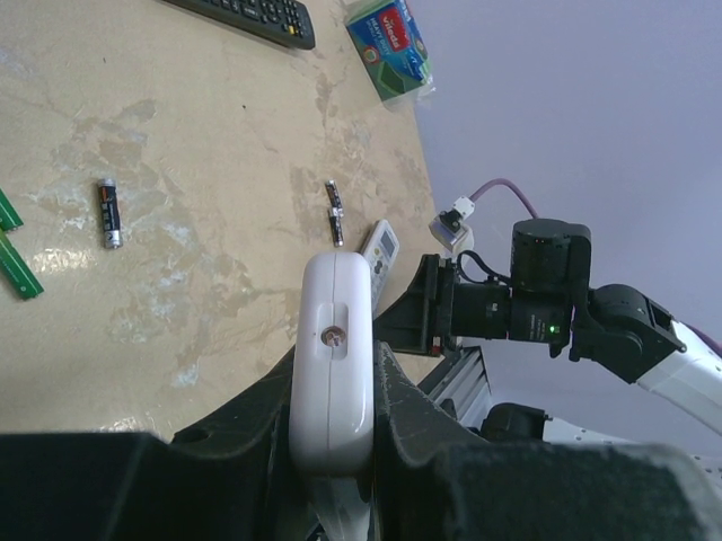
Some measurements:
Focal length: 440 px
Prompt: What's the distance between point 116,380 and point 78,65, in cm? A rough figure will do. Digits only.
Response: 20

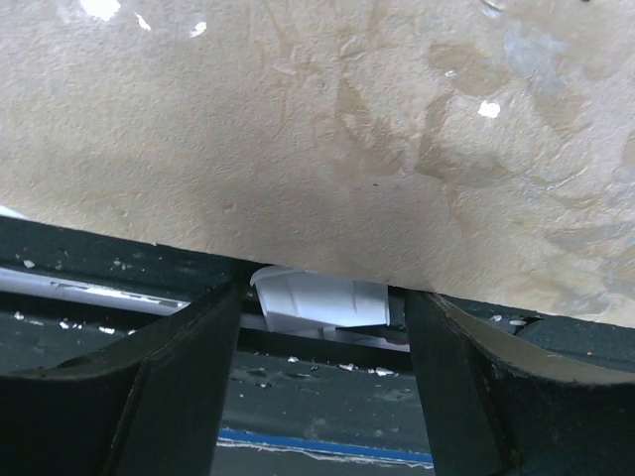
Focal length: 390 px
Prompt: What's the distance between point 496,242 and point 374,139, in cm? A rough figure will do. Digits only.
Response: 5

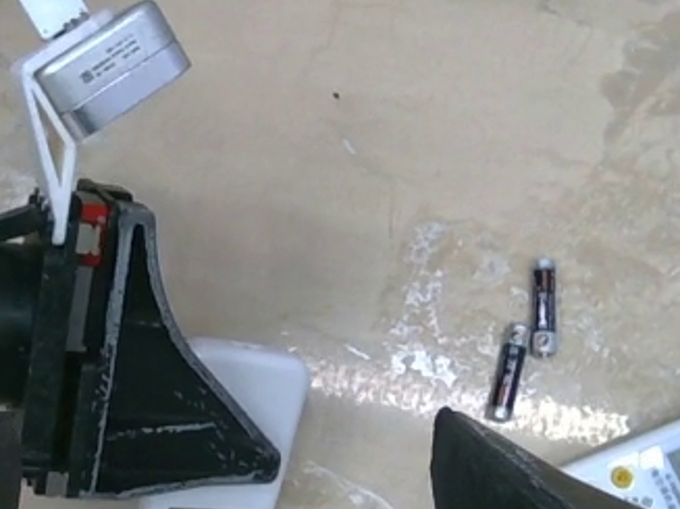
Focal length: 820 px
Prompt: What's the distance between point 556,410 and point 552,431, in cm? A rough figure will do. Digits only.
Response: 1

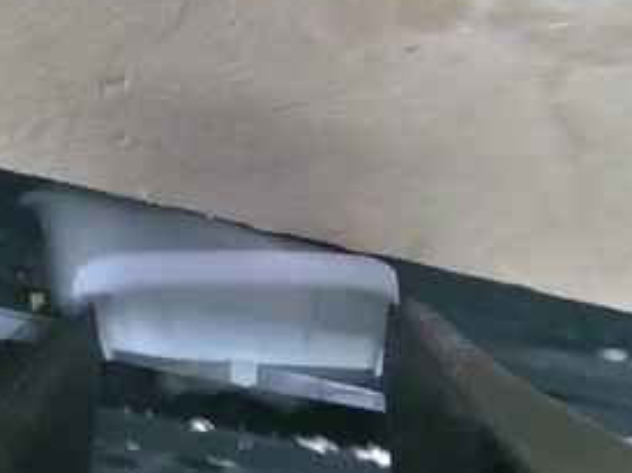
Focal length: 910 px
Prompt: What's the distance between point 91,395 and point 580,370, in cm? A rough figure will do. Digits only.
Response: 10

